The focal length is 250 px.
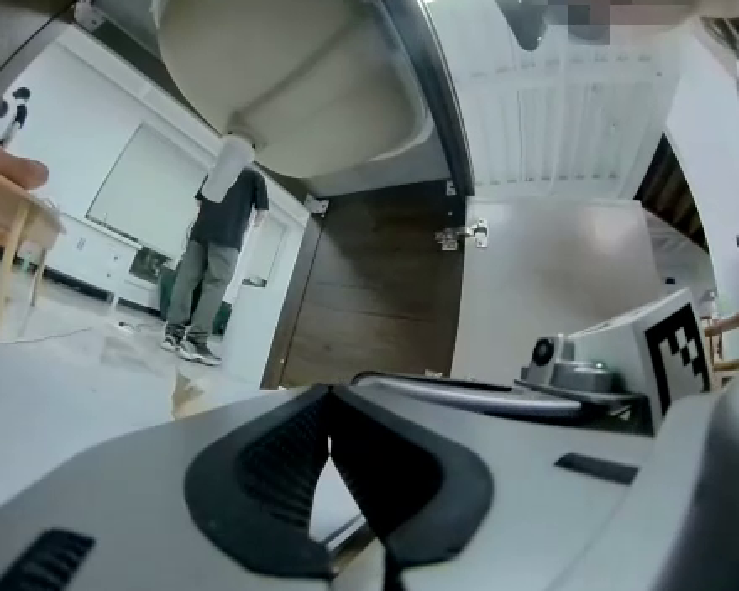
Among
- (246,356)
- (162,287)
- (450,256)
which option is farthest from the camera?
(162,287)

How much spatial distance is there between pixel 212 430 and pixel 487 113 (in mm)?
3262

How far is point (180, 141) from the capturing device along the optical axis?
2782 mm

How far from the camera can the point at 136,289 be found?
261.7 centimetres

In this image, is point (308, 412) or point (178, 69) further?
point (178, 69)

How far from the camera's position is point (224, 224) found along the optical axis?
1.398m

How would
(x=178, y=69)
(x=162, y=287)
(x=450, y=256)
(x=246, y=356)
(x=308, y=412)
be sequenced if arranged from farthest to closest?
(x=162, y=287)
(x=246, y=356)
(x=450, y=256)
(x=178, y=69)
(x=308, y=412)

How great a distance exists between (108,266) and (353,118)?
3.337m

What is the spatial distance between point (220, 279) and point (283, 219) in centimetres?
395.3

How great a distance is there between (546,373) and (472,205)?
0.428 metres

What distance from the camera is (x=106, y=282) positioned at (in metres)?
1.962

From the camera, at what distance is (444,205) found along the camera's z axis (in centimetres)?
54.5

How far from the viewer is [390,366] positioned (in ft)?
1.633

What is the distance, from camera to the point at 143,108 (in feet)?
7.007

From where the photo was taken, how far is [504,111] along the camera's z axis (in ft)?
7.250

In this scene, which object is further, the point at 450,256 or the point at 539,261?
the point at 450,256

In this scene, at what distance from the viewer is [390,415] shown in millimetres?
88

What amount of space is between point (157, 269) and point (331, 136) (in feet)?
13.059

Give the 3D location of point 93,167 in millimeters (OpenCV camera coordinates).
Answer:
(-3453, -1571, 1784)

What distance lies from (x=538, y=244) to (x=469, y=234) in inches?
5.00

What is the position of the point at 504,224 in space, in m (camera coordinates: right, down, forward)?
(0.261, -0.129, 0.458)

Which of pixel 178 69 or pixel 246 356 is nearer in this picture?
pixel 178 69

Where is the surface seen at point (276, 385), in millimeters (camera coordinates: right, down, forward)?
(-224, 230, 593)
